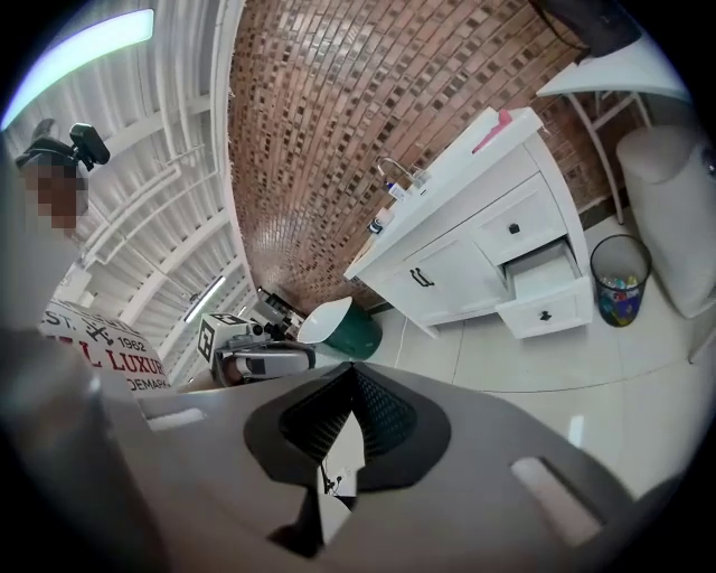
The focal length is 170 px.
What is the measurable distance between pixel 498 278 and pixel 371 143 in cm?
95.9

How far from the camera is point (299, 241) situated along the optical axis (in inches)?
75.13

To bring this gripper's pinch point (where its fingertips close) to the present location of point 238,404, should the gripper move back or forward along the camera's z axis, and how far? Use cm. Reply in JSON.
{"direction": "back", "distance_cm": 5.9}

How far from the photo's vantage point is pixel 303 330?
7.540 feet

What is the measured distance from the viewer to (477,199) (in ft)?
1.37

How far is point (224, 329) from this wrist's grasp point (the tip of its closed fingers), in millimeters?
198

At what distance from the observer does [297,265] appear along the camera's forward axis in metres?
2.41

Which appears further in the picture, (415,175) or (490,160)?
(415,175)

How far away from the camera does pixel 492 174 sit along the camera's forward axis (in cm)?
34.1

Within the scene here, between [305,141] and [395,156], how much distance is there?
640 mm

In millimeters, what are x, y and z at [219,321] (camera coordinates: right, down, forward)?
(-200, 58, 204)

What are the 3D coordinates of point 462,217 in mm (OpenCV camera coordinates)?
(349, -212, 484)

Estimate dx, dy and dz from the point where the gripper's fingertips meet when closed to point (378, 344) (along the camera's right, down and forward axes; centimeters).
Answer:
(24.1, 60.6, 161.6)

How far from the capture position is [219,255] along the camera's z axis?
3.05 meters

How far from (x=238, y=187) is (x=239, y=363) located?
7.414 feet

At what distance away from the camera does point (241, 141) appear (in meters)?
1.10

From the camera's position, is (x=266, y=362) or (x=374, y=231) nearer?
(x=266, y=362)

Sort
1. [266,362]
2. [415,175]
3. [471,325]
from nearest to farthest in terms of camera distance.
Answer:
1. [266,362]
2. [415,175]
3. [471,325]

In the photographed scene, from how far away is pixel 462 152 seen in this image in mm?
578

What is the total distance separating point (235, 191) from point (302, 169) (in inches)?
49.95

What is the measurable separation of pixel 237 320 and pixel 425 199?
0.57 m

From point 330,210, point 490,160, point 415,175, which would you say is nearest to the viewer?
point 490,160

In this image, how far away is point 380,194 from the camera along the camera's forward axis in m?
1.05

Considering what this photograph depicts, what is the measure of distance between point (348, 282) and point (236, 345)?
1901 millimetres

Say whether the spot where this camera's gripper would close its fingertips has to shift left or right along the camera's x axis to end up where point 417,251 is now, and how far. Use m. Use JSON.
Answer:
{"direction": "right", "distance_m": 0.265}

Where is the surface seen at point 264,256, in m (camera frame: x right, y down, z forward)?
(-1.620, -0.445, 2.743)

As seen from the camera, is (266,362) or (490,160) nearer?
(266,362)
